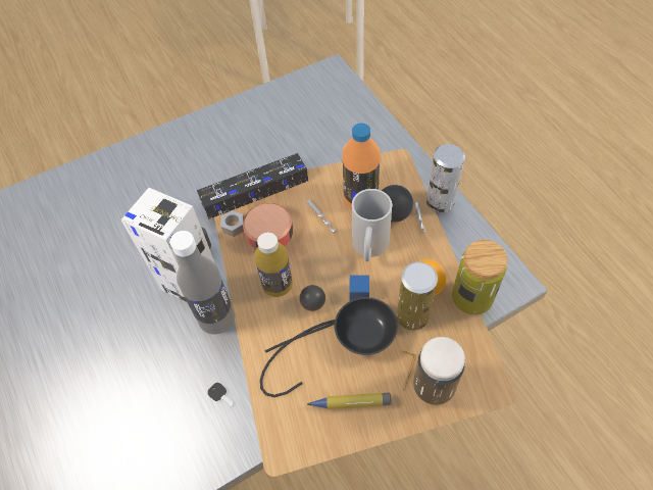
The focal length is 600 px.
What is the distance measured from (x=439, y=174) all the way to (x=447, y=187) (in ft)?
0.11

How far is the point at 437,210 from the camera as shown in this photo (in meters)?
1.08

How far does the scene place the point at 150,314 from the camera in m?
1.01

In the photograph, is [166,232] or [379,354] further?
[379,354]

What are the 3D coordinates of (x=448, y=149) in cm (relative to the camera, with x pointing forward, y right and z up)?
(99.8, 20.4, 16.0)

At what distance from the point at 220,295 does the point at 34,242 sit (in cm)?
41.2

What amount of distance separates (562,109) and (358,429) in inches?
74.83

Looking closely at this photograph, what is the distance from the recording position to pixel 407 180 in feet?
3.73

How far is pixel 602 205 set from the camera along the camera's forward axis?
2094 millimetres

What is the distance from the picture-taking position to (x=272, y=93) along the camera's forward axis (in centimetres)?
127.7

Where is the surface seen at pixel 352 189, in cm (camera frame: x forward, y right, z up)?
(105.7, 4.6, 9.8)

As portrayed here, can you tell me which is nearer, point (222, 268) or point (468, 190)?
point (222, 268)

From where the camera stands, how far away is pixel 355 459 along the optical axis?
5.474 ft

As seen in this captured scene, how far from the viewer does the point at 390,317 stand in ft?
3.15

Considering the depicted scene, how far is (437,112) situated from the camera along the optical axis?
2.37 meters

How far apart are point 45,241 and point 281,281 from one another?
1.457 feet

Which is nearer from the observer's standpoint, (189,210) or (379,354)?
(189,210)
